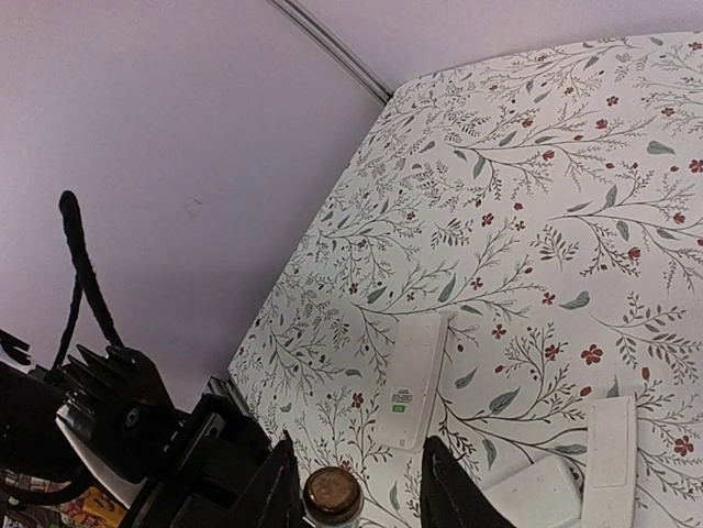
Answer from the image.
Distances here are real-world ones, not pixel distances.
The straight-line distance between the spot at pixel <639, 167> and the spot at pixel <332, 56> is 67.2 cm.
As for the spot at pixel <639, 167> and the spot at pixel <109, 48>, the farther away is the spot at pixel <109, 48>.
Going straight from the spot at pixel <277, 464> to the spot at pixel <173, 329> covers 66.5 cm.
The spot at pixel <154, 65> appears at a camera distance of 55.0 cm.
